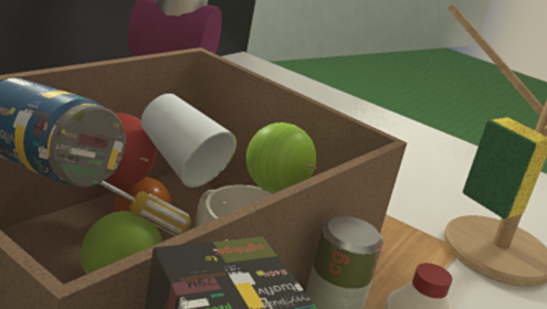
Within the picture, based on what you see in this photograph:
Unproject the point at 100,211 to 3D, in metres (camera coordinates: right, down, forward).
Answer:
(-0.197, 0.064, 0.740)

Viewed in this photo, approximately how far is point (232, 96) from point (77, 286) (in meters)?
0.441

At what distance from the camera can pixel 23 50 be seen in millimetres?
947

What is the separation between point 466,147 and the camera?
1.146 meters

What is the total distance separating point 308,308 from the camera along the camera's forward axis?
1.100 ft

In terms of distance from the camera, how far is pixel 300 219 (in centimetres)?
53.7

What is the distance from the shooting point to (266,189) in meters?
0.624

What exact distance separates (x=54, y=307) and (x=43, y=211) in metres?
0.375

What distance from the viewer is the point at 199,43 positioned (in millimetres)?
892

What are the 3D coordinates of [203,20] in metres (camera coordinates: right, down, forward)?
(-0.096, -0.186, 0.894)

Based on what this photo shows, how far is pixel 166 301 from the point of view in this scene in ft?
1.119

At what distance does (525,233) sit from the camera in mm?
860

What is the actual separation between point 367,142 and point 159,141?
0.697ft
